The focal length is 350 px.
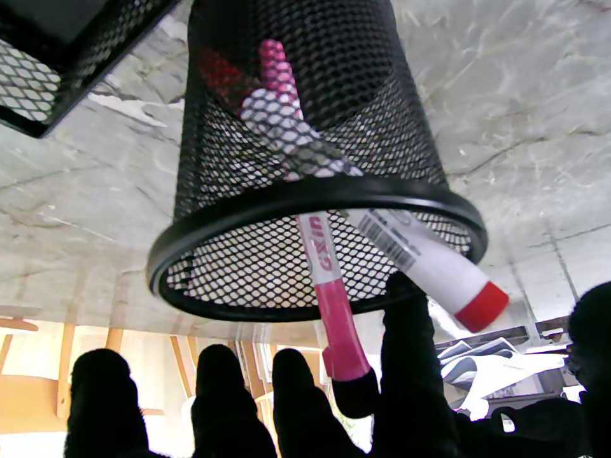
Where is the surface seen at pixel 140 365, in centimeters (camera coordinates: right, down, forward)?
(-21.6, 18.1, 47.5)

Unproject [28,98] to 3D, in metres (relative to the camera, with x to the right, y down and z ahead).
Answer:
(-0.090, -0.043, 0.119)

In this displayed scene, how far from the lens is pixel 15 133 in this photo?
0.557 ft

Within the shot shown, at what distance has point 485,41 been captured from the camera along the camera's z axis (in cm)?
14.1

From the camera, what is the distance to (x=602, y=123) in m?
0.189

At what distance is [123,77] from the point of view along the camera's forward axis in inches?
5.79

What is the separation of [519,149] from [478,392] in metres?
2.092

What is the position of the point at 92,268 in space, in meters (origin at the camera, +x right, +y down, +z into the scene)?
(-0.179, 0.033, 0.306)

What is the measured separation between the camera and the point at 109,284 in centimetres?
34.1

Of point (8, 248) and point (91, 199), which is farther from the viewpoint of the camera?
point (8, 248)

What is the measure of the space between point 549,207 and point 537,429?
0.715ft

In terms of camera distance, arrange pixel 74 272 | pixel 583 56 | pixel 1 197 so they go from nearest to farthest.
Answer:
pixel 583 56
pixel 1 197
pixel 74 272

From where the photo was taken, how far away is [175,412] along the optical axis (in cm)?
47.5

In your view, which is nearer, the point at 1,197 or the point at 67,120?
the point at 67,120

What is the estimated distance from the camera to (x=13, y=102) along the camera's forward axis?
0.116 metres

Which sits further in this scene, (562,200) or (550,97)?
(562,200)

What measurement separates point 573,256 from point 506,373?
64.58 inches

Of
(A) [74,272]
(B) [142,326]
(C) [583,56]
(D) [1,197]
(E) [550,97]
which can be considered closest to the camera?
(C) [583,56]

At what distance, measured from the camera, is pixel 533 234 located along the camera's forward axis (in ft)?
1.062

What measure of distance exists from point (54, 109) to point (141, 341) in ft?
1.463

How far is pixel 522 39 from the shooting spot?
14.0 cm

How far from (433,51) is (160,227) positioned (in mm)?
208

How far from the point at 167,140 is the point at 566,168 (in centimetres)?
25.6
